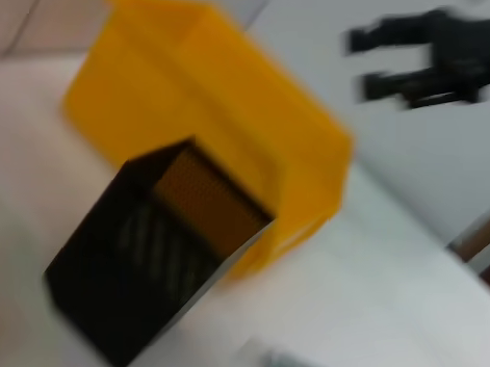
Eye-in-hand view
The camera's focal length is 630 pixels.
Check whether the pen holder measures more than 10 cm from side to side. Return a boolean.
false
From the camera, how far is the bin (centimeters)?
43.3
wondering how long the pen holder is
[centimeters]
12.1
